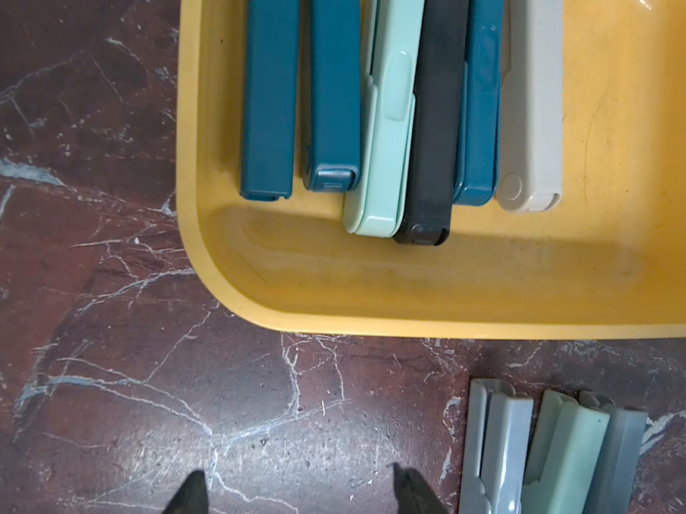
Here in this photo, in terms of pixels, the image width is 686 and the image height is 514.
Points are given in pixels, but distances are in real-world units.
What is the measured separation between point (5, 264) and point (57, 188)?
1.76 inches

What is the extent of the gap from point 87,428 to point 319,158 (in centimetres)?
18.7

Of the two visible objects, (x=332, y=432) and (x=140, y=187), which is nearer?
(x=140, y=187)

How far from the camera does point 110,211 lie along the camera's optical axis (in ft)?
0.675

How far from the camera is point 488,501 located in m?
0.267

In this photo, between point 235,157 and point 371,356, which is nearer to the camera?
point 235,157

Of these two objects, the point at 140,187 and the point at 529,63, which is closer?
the point at 140,187

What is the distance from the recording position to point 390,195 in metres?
0.226

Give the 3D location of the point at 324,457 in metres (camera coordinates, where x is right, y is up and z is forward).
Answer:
(-0.013, -0.121, 0.256)

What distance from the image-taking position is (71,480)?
0.203 m

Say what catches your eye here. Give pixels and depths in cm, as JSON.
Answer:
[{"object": "yellow tray", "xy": [658, 289], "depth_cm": 30.9}]

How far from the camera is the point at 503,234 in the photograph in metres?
0.294

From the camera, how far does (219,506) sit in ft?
0.764

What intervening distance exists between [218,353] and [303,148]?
0.122 m

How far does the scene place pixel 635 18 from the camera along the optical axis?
1.071 feet

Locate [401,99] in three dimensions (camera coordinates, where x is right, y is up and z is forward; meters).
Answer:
(0.030, 0.080, 0.222)

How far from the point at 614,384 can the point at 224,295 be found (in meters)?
0.334

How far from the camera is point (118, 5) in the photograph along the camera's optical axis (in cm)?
20.3
